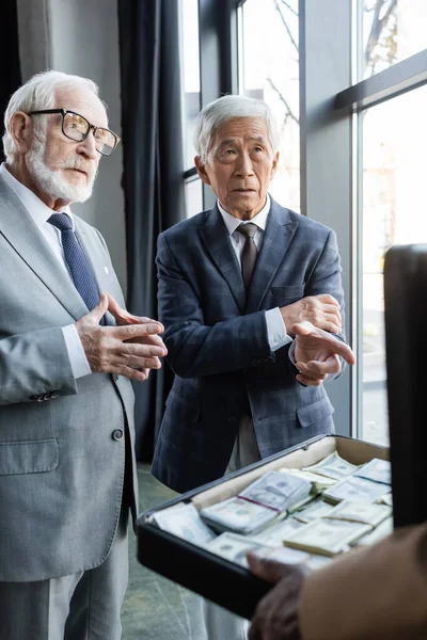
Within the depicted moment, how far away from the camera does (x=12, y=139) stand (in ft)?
5.06

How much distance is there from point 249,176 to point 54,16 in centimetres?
327

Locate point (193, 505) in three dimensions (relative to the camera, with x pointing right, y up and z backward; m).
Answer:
(-0.03, -0.27, -0.84)

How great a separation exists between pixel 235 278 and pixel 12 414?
0.64m

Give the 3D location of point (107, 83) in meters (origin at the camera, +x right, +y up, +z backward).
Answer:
(-0.77, 1.71, -4.14)

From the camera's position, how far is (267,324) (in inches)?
54.1

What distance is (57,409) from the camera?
134cm

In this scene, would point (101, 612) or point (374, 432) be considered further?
point (374, 432)

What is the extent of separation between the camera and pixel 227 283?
4.99 ft

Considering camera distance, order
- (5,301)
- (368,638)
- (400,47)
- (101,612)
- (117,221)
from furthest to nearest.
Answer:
(117,221), (400,47), (101,612), (5,301), (368,638)

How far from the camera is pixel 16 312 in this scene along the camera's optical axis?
1293 millimetres

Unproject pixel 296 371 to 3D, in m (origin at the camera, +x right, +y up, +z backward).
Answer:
(0.22, -0.13, -1.50)

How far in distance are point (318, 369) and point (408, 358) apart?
712 millimetres

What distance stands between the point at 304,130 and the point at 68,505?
155cm

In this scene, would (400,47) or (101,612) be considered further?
(400,47)

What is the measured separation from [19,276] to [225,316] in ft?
1.71

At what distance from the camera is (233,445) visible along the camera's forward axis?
1.50 meters

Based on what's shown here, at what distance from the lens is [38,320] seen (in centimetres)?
131

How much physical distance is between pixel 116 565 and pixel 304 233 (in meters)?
1.03

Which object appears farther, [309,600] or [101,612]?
[101,612]

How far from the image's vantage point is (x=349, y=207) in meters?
2.22

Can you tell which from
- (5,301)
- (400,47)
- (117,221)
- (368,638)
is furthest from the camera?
(117,221)

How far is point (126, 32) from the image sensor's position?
3.93m
